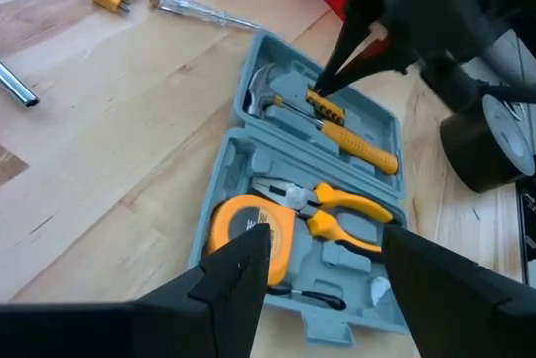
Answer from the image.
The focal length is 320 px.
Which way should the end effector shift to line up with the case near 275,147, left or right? left
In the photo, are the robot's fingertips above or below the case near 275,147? below
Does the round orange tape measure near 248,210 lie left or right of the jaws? left
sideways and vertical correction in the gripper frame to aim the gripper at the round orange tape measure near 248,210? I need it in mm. left 48 millimetres; down 38 millimetres
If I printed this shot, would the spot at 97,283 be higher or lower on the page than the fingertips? lower
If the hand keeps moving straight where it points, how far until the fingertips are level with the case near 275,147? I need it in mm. 155 millimetres
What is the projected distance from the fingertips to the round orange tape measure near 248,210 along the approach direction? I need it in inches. 4.1 inches
